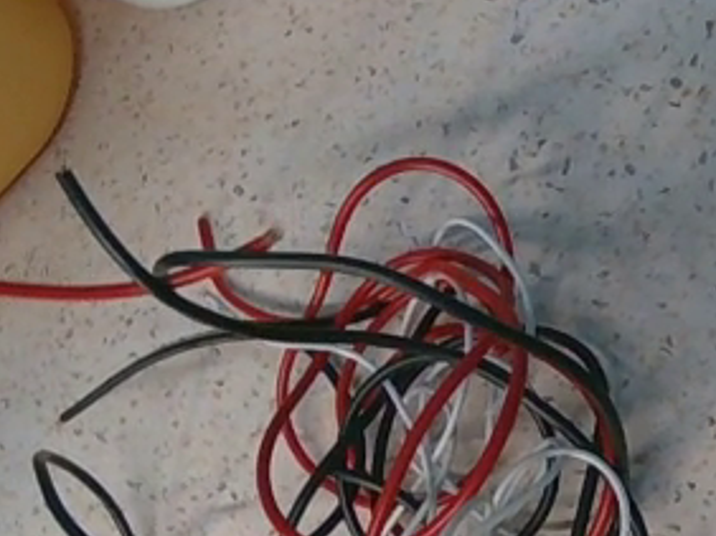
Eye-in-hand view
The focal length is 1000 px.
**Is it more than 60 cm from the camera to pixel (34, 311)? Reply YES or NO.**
NO

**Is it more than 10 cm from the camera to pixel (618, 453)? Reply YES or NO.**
YES

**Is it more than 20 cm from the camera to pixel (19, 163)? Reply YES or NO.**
YES

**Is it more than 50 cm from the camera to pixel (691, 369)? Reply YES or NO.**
NO

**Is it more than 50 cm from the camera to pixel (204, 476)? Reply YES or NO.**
NO

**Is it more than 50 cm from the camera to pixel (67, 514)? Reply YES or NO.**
NO

